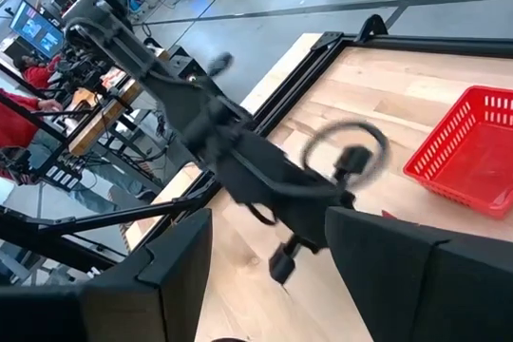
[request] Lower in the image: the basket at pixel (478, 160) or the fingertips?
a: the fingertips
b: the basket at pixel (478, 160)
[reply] a
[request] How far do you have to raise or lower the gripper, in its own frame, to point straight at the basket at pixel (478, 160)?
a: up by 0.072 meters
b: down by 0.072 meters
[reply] b
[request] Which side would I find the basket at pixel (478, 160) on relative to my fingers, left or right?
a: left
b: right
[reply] b
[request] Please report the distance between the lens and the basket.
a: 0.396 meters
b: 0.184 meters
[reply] a
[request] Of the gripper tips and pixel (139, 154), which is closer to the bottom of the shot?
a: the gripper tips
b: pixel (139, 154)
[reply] a
